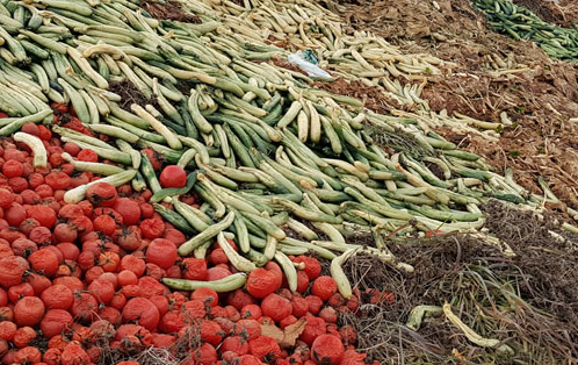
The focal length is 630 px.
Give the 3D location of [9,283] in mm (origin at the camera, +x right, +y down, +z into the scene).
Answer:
(-1312, 472, 2892)

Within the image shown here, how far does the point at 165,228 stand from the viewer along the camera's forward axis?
3.64 meters

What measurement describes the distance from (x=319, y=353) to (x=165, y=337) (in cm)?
75

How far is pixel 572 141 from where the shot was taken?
6.70 meters

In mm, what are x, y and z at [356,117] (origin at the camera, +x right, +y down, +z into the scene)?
(561, -531, 5372)

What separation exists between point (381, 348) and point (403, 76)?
4.60 meters

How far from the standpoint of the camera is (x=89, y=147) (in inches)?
154

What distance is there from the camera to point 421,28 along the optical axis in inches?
360

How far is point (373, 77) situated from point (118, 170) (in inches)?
152

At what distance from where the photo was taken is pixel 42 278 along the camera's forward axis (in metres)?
2.92

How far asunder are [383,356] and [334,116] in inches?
95.0

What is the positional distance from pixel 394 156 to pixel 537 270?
1538mm

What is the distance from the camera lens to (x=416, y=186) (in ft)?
15.7

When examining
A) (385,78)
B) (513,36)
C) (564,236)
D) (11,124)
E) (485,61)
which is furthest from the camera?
(513,36)

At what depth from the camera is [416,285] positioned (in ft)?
12.1

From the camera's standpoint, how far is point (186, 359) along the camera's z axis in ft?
9.20

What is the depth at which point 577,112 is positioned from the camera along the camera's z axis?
7.60 metres

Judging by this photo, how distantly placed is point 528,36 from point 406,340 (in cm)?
866

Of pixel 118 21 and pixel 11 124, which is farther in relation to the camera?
pixel 118 21

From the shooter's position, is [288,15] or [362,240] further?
[288,15]

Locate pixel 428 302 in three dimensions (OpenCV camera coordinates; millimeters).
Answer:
(800, 694, 3644)

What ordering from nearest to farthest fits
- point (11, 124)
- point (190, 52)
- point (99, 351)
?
point (99, 351) < point (11, 124) < point (190, 52)

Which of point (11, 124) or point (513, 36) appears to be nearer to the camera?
point (11, 124)
